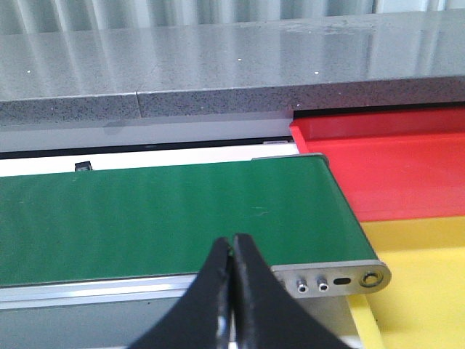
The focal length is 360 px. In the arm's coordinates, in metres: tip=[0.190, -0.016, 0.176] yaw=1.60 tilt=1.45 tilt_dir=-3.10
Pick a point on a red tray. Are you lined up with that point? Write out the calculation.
Red tray: pixel (397, 161)
Going straight down, the gripper lands: below the picture
Error right in the picture: about 0.205 m
Error up in the picture: about 0.341 m
Picture right, in the arm's axes = (cos(yaw), sin(yaw)) = (cos(1.60), sin(1.60)) = (-0.029, 1.000)
Picture up, in the arm's axes = (-sin(yaw), cos(yaw)) = (-1.000, -0.029)
Move = error right * picture right + error up * picture up = 0.205 * (-0.029, 1.000) + 0.341 * (-1.000, -0.029) = (-0.347, 0.195) m
Target = tip + move = (0.190, -0.016) + (-0.347, 0.195) = (-0.157, 0.179) m
Distance to move = sqrt((-0.347)^2 + 0.195^2) = 0.398 m
Lined up (within 0.02 m)? 0.398 >= 0.02, so no
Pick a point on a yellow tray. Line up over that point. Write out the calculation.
Yellow tray: pixel (418, 312)
Going straight down, the gripper lands: below the picture
Error right in the picture: about 0.128 m
Error up in the picture: about 0.107 m
Picture right, in the arm's axes = (cos(yaw), sin(yaw)) = (cos(1.60), sin(1.60)) = (-0.029, 1.000)
Picture up, in the arm's axes = (-sin(yaw), cos(yaw)) = (-1.000, -0.029)
Move = error right * picture right + error up * picture up = 0.128 * (-0.029, 1.000) + 0.107 * (-1.000, -0.029) = (-0.111, 0.125) m
Target = tip + move = (0.190, -0.016) + (-0.111, 0.125) = (0.079, 0.109) m
Distance to move = sqrt((-0.111)^2 + 0.125^2) = 0.167 m
Lined up before moving (within 0.02 m)? 0.167 >= 0.02, so no
